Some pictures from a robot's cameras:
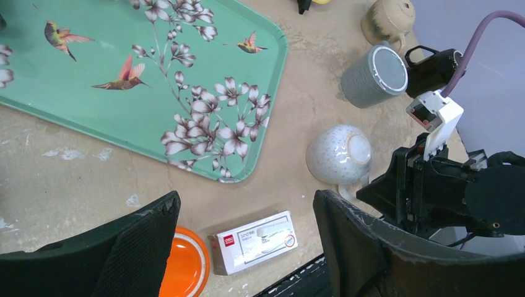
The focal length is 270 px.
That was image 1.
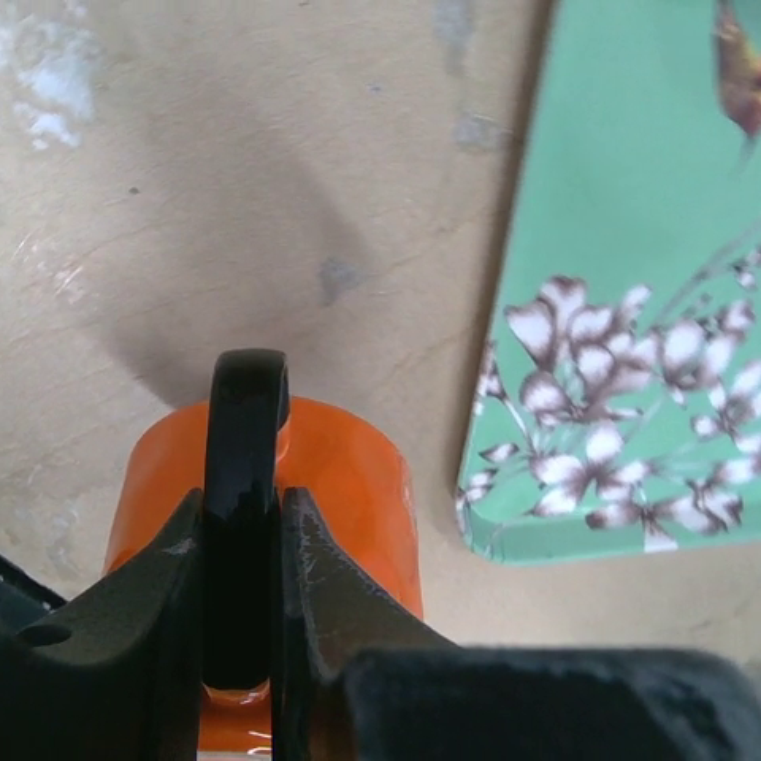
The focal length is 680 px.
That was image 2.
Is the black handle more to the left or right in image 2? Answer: Left
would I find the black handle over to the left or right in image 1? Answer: Right
